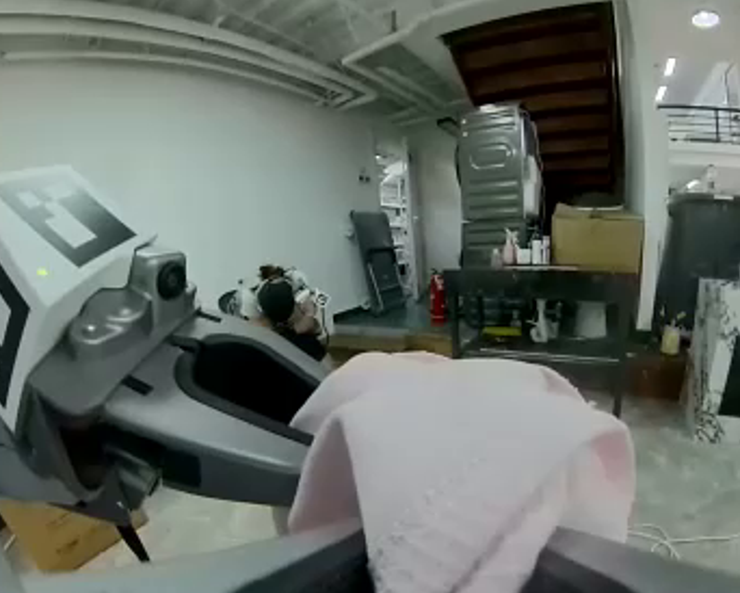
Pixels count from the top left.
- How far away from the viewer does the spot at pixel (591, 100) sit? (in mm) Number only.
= 2280
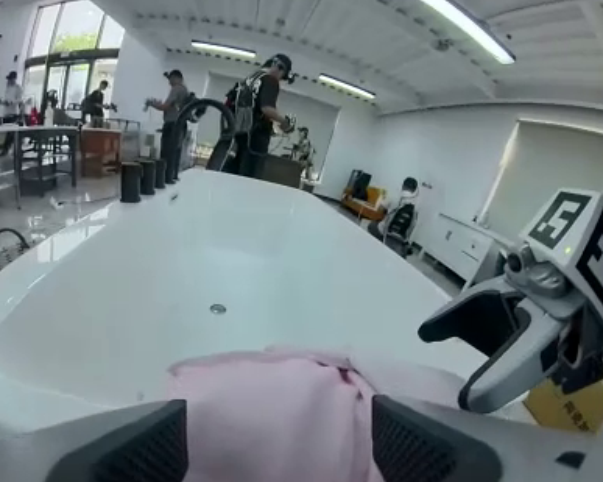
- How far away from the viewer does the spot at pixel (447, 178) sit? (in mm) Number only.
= 3739
